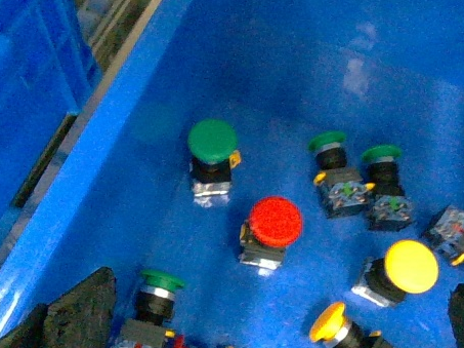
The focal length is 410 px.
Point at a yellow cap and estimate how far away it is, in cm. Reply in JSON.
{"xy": [412, 267], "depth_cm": 28.8}
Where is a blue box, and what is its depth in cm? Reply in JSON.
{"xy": [391, 39], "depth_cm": 45.0}
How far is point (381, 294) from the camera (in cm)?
32.4
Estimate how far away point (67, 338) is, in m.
0.076
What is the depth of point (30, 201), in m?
0.350
